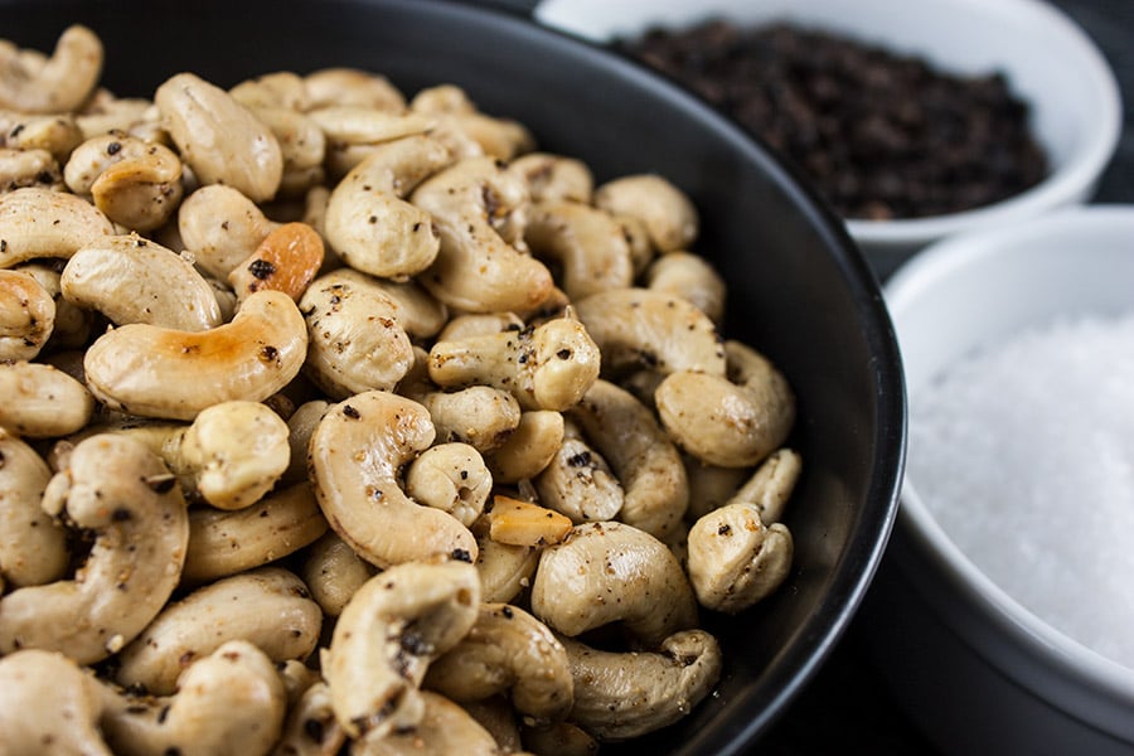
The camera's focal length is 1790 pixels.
Input: From the camera, how far is the cashew nut @ (199, 360)?
Output: Maybe 21.9 centimetres.
Input: Longest side of the cashew nut @ (199, 360) — how long?
Output: Maybe 2.7 centimetres.
